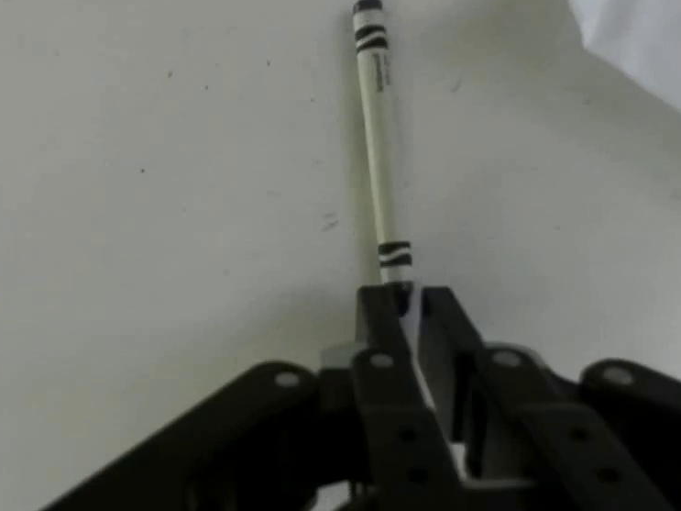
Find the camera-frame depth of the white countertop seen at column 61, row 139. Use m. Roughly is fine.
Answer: 0.21 m, roughly.
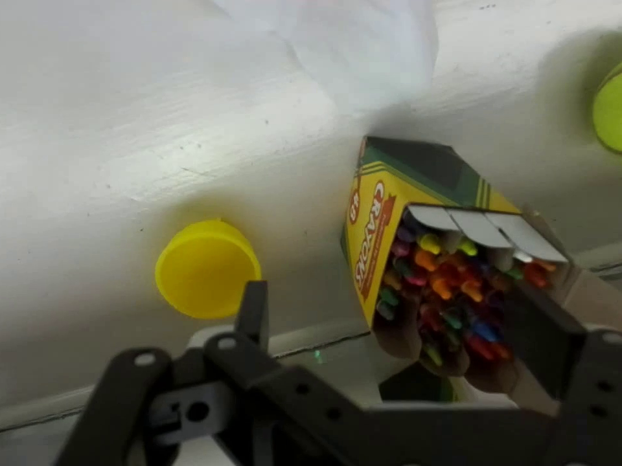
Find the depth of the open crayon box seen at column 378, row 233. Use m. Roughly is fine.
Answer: 0.23 m, roughly.
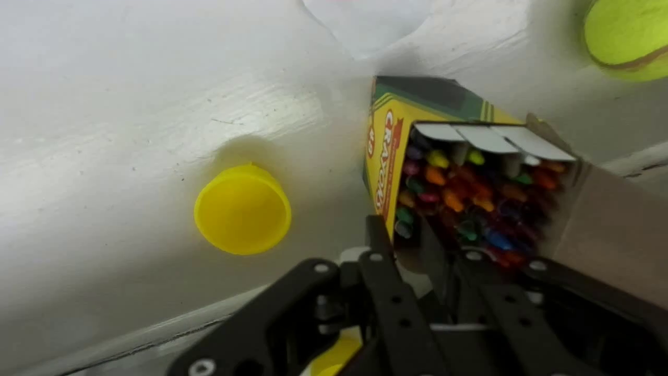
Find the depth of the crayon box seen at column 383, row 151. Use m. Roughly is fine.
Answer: 0.22 m, roughly.
